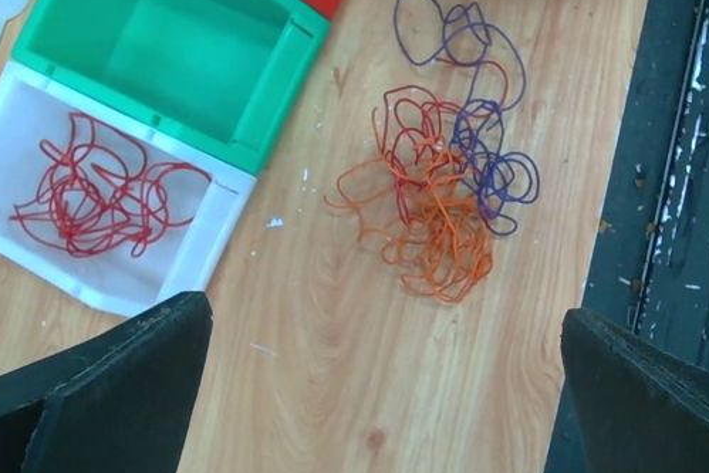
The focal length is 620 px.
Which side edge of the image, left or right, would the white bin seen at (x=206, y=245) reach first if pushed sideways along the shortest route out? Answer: left
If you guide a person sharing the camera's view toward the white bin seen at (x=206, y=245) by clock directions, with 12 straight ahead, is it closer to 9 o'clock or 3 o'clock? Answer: 9 o'clock
